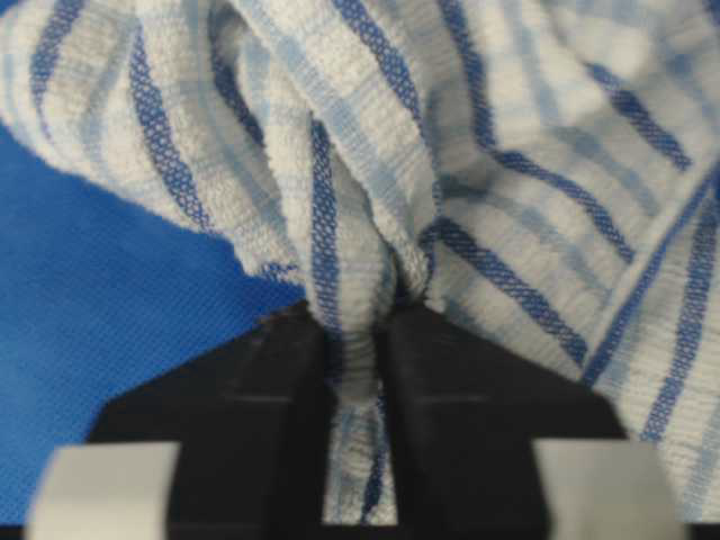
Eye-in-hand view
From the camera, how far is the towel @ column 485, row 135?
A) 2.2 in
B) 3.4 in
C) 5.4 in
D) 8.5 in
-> C
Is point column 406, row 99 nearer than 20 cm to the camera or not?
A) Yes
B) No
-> A
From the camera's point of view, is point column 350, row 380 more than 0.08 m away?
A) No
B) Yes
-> B
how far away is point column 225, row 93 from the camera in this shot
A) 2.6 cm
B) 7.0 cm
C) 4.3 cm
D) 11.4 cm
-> D
